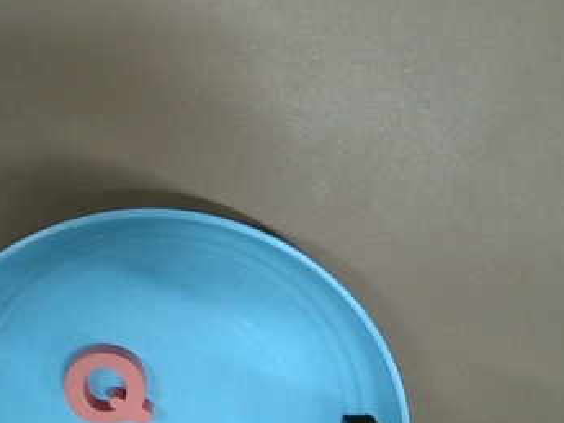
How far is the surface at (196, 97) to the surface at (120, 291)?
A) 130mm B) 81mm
B) 81mm

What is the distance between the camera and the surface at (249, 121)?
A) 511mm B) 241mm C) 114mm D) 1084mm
B) 241mm

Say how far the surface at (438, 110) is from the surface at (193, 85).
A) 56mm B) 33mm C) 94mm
C) 94mm

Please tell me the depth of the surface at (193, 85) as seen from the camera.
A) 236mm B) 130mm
A) 236mm

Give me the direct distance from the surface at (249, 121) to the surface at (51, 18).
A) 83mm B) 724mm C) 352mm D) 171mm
A) 83mm

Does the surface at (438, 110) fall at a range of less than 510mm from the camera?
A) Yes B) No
A) Yes

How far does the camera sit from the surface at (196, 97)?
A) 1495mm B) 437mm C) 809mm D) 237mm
D) 237mm

